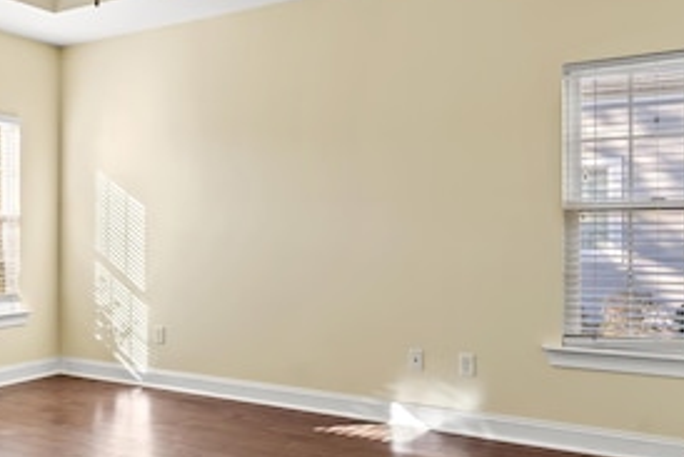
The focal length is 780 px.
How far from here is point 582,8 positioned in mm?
4349

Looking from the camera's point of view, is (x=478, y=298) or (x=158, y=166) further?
(x=158, y=166)

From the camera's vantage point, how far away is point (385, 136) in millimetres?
4870

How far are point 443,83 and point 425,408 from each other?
6.28 ft

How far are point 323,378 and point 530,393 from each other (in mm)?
1293

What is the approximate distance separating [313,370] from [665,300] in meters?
2.08

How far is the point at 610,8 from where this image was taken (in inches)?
169

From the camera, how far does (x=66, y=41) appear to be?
5902 mm

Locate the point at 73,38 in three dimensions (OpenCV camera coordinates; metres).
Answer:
(-2.10, -1.49, 5.83)

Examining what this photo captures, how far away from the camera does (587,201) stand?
4374mm

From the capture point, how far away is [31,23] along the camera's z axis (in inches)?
211

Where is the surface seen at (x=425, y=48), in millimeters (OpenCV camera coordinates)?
(471, -1070, 4744)

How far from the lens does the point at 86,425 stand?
450 cm

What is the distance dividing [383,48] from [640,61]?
1.42 metres

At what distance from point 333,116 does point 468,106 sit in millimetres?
865

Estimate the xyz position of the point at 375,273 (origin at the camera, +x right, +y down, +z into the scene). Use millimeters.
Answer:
(183, 274, 4910)

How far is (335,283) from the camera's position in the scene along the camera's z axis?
504cm

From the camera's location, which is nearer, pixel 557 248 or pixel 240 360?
pixel 557 248

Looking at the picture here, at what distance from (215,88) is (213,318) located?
1621 millimetres

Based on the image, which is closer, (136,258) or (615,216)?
(615,216)

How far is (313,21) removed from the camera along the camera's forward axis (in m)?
5.07
